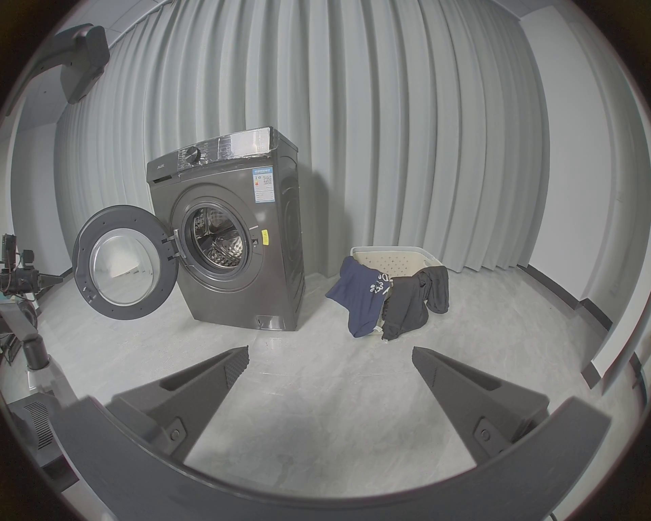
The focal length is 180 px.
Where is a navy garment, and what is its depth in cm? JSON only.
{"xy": [360, 290], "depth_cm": 62.4}
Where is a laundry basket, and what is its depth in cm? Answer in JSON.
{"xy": [396, 261], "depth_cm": 87.2}
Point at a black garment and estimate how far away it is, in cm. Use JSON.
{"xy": [405, 313], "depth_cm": 64.5}
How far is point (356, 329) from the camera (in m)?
0.654
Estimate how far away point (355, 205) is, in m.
1.091
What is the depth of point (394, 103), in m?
0.778
